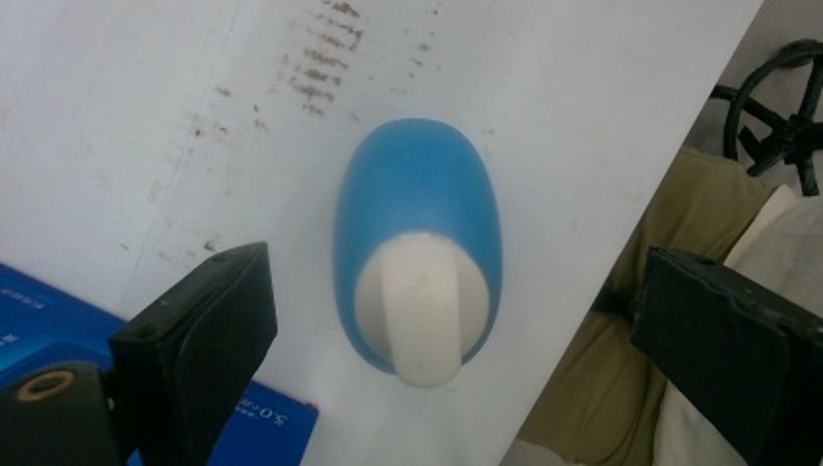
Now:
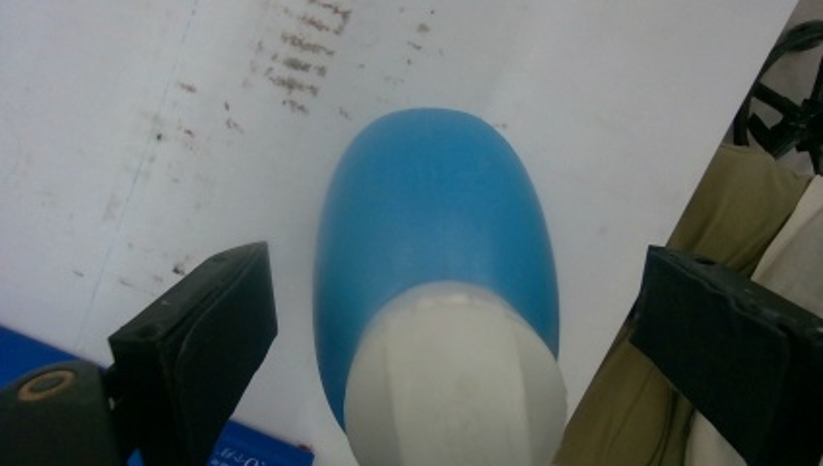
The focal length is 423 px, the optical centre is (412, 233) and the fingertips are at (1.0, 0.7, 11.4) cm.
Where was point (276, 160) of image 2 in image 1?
[296, 155]
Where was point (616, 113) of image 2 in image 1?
[587, 122]
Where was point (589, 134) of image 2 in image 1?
[563, 140]
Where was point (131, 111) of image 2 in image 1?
[175, 110]
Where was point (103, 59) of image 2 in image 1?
[154, 65]
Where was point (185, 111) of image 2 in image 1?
[220, 111]
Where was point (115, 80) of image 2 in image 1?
[163, 84]
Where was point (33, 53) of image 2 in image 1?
[97, 59]
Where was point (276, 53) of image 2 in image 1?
[299, 65]
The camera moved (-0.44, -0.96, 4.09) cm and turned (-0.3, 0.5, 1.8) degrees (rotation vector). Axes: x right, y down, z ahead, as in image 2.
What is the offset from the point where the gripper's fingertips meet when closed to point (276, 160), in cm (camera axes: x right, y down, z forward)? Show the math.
In image 1: (296, 155)
Lens distortion: small
With the camera's turn undone = (296, 155) rotated by (0.3, -0.5, -1.8) degrees = (289, 156)
Parallax in x = 289 - 276 = 13 px
Pixels from centre = 289 - 412 = -123 px
Depth = (focal length * move right - pixels from centre * move ahead) / parallax = (423 * (-0.44) - (-123) * 4.09) / 13 = (-186.12 - (-503.07)) / 13 = 316.95 / 13 = 24.4 cm
Right of the camera = (x - centre x) * depth / focal length = (276 - 412) * 24.4 / 423 = -7.8 cm
Down from the camera = (y - centre y) * depth / focal length = (160 - 233) * 24.4 / 423 = -4.2 cm
From the fingertips = (right, down, depth) - fingertips = (-7.8, -4.2, 24.4) - (1.0, 0.7, 11.4) = (-8.8, -4.9, 13.0) cm
Would the fingertips close on that exact spot? no
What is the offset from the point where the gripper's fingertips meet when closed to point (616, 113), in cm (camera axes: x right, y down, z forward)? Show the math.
In image 1: (587, 122)
Lens distortion: small
With the camera's turn undone = (587, 122) rotated by (0.3, -0.5, -1.8) degrees = (579, 115)
Parallax in x = 579 - 616 = -37 px
Pixels from centre = 579 - 412 = 167 px
Depth = (focal length * move right - pixels from centre * move ahead) / parallax = (423 * (-0.44) - 167 * 4.09) / (-37) = (-186.12 - 683.03) / (-37) = -869.15 / (-37) = 23.5 cm
Right of the camera = (x - centre x) * depth / focal length = (616 - 412) * 23.5 / 423 = 11.3 cm
Down from the camera = (y - centre y) * depth / focal length = (113 - 233) * 23.5 / 423 = -6.7 cm
From the fingertips = (right, down, depth) - fingertips = (11.3, -6.7, 23.5) - (1.0, 0.7, 11.4) = (10.3, -7.4, 12.1) cm
Would the fingertips close on that exact spot? no
